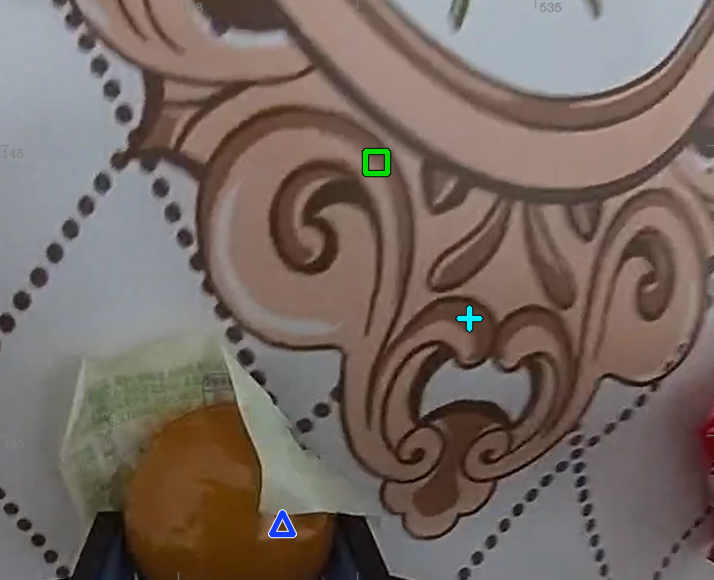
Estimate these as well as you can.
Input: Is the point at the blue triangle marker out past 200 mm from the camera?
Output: no
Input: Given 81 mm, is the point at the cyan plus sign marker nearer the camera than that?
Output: no
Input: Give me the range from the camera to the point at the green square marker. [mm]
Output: approximately 102 mm
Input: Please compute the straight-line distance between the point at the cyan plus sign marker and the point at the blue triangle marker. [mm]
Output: approximately 47 mm
